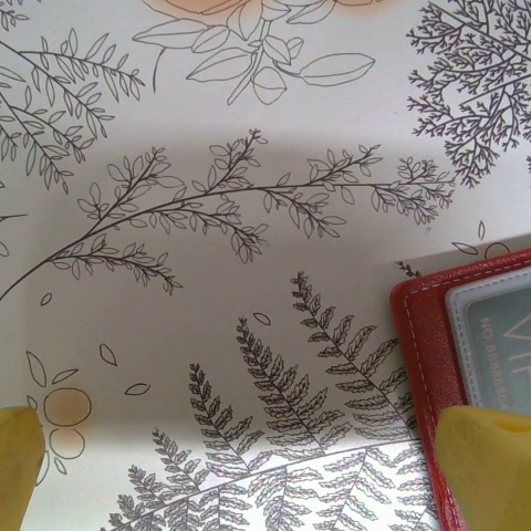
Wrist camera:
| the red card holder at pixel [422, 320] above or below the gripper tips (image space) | above |
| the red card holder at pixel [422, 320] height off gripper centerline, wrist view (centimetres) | 1.0 up |
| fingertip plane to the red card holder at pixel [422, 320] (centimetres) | 2.6 |
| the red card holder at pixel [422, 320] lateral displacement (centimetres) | 4.4 to the right |
